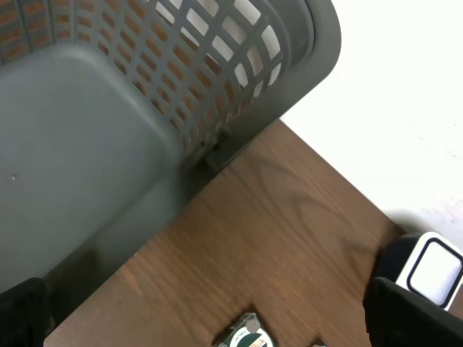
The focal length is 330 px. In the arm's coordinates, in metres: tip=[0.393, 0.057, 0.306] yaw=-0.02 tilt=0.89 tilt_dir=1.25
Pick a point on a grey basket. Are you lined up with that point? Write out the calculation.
Grey basket: at (71, 107)
Where the gripper would land, going straight down: (103, 308)
Gap right in the image ≈ -0.069 m
Gap up in the image ≈ 0.223 m
Image right, in the arm's axes = (cos(yaw), sin(yaw)) = (cos(-0.02), sin(-0.02)) = (1.000, -0.020)
Image up, in the arm's axes = (-sin(yaw), cos(yaw)) = (0.020, 1.000)
Move = gap right × image right + gap up × image up = -0.069 × (1.000, -0.020) + 0.223 × (0.020, 1.000) = (-0.065, 0.224) m
New position = tip + move = (0.393, 0.057) + (-0.065, 0.224) = (0.328, 0.281) m
Length of the move = √((-0.065)² + 0.224²) = 0.233 m
Lined up (within 0.02 m)? 0.233 ≥ 0.02, so no
